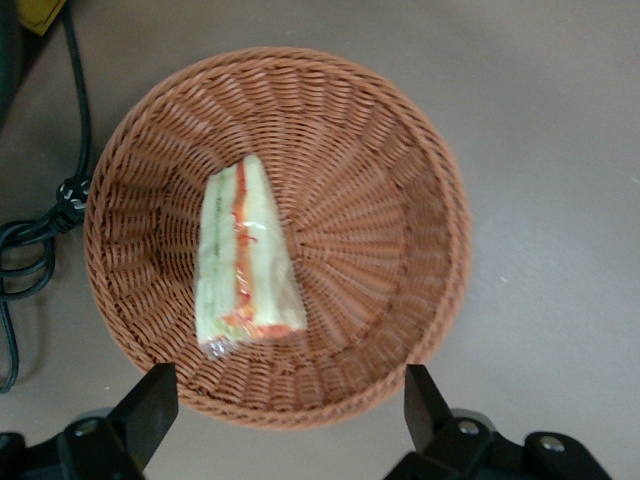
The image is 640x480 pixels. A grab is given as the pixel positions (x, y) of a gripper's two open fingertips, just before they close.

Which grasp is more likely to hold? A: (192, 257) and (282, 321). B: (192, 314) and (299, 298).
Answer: B

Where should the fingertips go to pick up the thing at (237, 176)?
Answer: [[185, 301], [290, 278]]

